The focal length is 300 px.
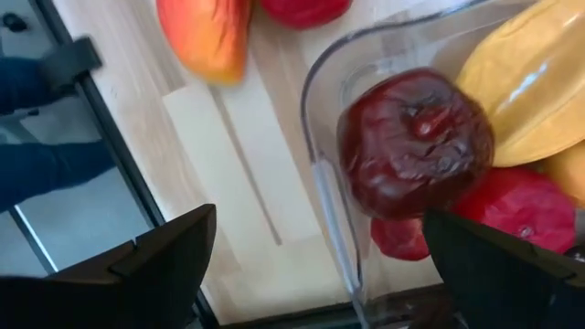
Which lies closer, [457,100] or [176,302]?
[176,302]

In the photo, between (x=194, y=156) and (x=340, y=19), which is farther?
(x=194, y=156)

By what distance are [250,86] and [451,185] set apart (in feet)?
0.525

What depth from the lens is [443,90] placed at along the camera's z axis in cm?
13.4

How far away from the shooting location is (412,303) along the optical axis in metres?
0.238

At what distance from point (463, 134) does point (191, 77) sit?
0.199 metres

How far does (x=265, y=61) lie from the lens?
0.223 m

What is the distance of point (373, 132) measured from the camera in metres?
0.133

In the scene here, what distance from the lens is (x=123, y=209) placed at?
136.8 centimetres

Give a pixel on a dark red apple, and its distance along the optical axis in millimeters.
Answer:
[416,142], 130 millimeters

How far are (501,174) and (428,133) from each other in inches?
3.07

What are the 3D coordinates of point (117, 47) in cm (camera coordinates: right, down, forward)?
(-14.5, -9.7, 24.2)

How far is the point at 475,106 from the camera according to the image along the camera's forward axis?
0.442 feet

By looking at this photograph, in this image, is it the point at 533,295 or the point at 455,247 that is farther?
the point at 455,247

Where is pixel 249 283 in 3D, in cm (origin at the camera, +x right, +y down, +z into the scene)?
(-4.2, 11.4, 28.6)

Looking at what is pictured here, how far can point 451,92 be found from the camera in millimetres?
134

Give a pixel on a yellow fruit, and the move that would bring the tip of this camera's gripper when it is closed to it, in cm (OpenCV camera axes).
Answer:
[531, 82], offset (11.0, -6.1, 3.9)

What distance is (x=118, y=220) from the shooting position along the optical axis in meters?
1.393

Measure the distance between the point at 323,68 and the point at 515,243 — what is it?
0.568 ft
